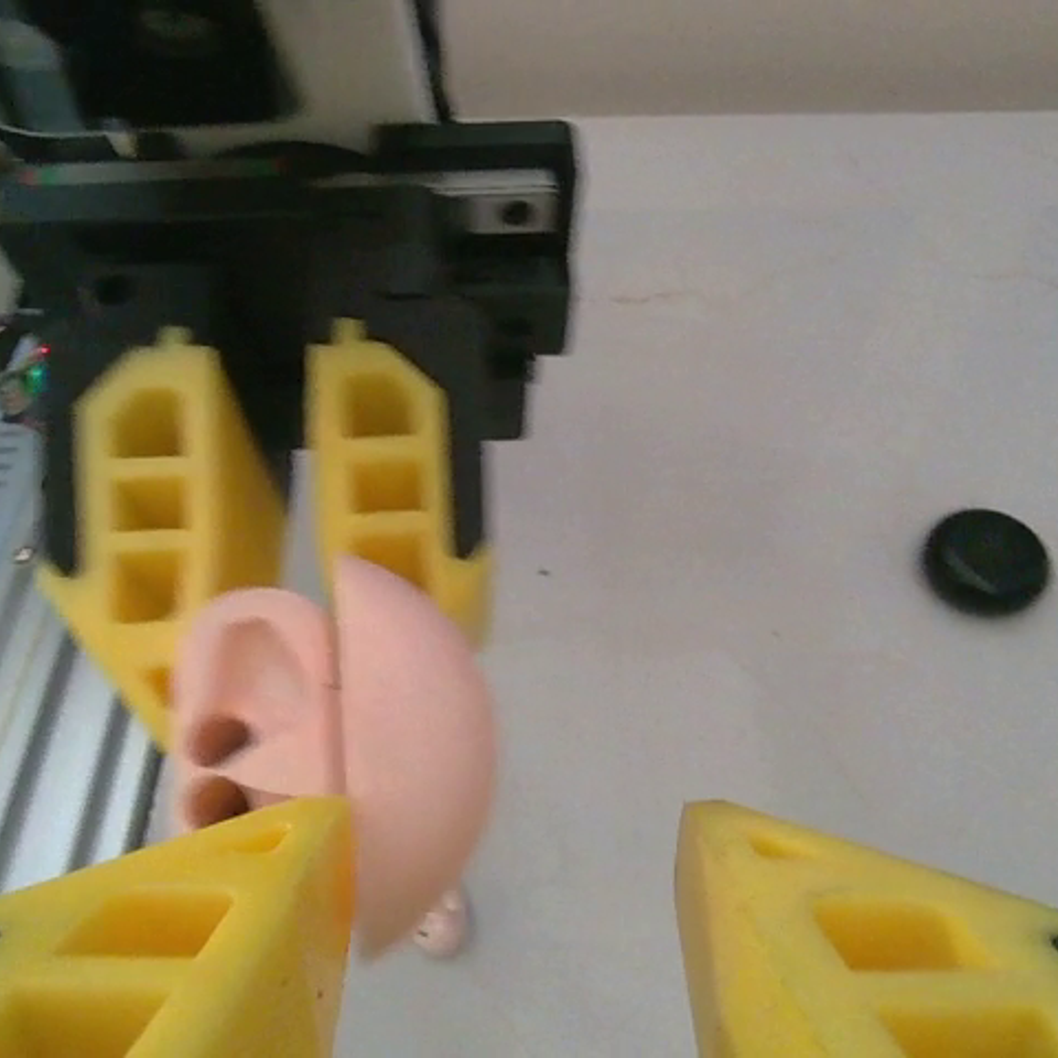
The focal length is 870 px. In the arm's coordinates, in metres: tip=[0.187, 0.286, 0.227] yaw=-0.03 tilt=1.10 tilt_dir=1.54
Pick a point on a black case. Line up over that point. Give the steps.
Black case: pixel (986, 560)
Going straight down, the gripper lands at: (507, 1052)
Error right in the picture ≈ 0.193 m
Error up in the picture ≈ 0.172 m
Picture right, in the arm's axes = (cos(yaw), sin(yaw)) = (cos(-0.03), sin(-0.03)) = (1.000, -0.030)
Picture up, in the arm's axes = (-sin(yaw), cos(yaw)) = (0.030, 1.000)
Move = error right × picture right + error up × picture up = 0.193 × (1.000, -0.030) + 0.172 × (0.030, 1.000) = (0.198, 0.166) m
New position = tip + move = (0.187, 0.286) + (0.198, 0.166) = (0.385, 0.452) m
Distance to move = √(0.198² + 0.166²) = 0.258 m
Lined up before moving (within 0.02 m)? 0.258 ≥ 0.02, so no
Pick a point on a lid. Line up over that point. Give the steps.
Lid: pixel (417, 750)
Going straight down, the gripper lands at: (507, 1052)
Error right in the picture ≈ -0.011 m
Error up in the picture ≈ 0.007 m
Picture right, in the arm's axes = (cos(yaw), sin(yaw)) = (cos(-0.03), sin(-0.03)) = (1.000, -0.030)
Picture up, in the arm's axes = (-sin(yaw), cos(yaw)) = (0.030, 1.000)
Move = error right × picture right + error up × picture up = -0.011 × (1.000, -0.030) + 0.007 × (0.030, 1.000) = (-0.011, 0.007) m
New position = tip + move = (0.187, 0.286) + (-0.011, 0.007) = (0.176, 0.293) m
Distance to move = √((-0.011)² + 0.007²) = 0.013 m
Lined up before moving (within 0.02 m)? 0.013 < 0.02, so yes
